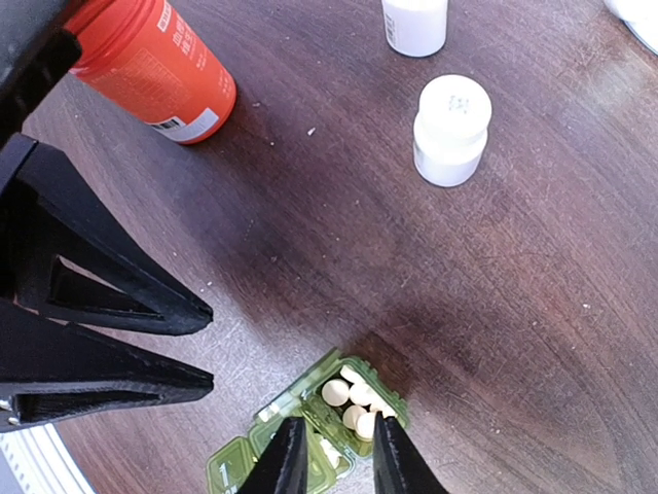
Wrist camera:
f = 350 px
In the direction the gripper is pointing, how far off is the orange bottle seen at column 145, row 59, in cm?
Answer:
7.5 centimetres
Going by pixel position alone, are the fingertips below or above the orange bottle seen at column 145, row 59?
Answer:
below
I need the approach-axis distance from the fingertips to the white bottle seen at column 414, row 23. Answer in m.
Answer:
0.110 metres
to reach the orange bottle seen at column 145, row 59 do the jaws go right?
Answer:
no
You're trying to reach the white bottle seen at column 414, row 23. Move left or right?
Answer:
right
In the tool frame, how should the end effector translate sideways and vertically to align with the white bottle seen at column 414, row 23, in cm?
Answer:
3.7 centimetres right, 12.8 centimetres up
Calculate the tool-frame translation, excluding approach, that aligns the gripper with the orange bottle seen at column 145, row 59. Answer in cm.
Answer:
8.1 centimetres left, 11.1 centimetres up
